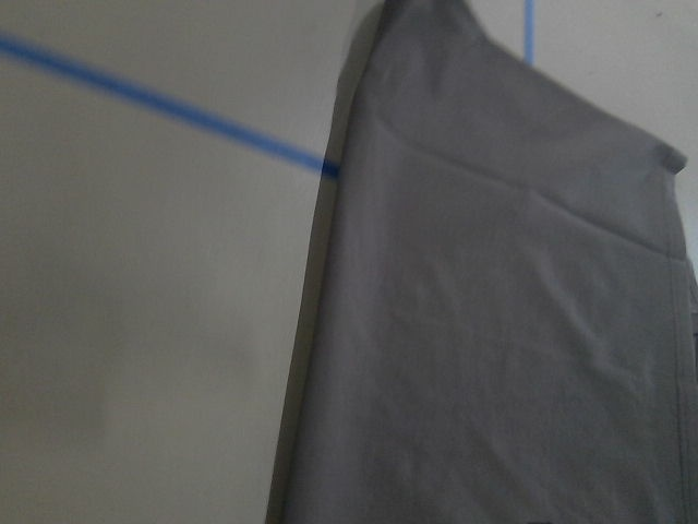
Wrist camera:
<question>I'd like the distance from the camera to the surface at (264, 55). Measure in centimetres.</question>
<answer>Around 27.7 cm.</answer>
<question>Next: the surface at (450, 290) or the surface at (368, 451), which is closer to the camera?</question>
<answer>It's the surface at (368, 451).</answer>
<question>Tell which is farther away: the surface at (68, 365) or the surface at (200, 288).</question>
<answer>The farther one is the surface at (200, 288).</answer>
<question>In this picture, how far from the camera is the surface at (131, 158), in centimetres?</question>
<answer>Roughly 23.0 cm.</answer>
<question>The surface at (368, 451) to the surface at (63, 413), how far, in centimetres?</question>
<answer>roughly 13.7 cm</answer>
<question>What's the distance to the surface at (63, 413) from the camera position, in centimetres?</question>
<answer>The camera is 19.6 cm from the surface at (63, 413).</answer>
